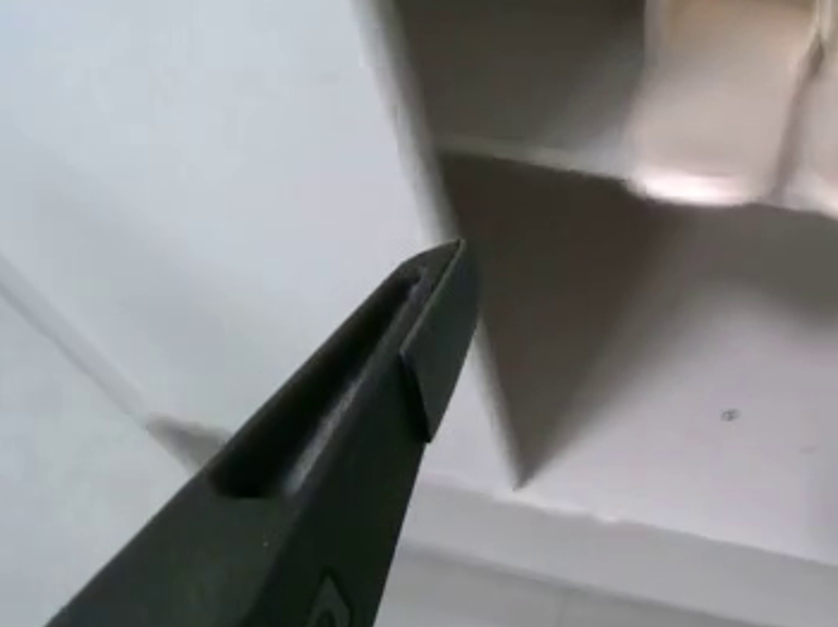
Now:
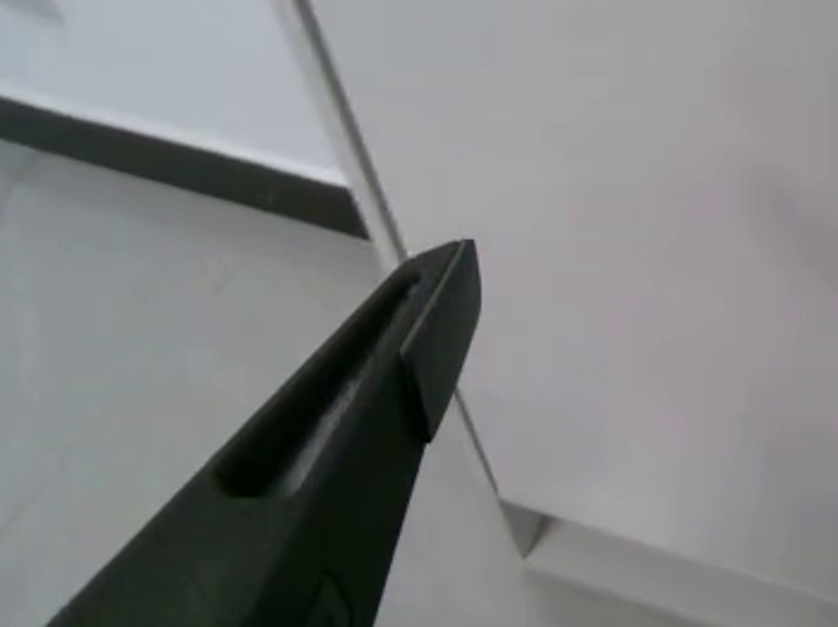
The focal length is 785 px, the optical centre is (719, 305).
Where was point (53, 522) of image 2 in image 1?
out of view
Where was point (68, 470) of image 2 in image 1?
out of view
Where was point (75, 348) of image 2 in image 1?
out of view
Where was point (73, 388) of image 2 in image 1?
out of view
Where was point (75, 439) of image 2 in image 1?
out of view
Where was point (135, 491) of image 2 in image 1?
out of view
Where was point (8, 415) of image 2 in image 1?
out of view
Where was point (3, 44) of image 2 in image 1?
out of view
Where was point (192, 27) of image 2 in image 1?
out of view
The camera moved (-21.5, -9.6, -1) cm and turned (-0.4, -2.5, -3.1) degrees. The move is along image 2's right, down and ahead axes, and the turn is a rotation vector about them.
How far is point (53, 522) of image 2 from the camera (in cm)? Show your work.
Same point in image 1: out of view, so can't triangulate
Depth by eye ≈ 72.3 cm
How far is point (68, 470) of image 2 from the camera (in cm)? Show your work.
Same point in image 1: out of view, so can't triangulate
Depth by eye ≈ 75.5 cm
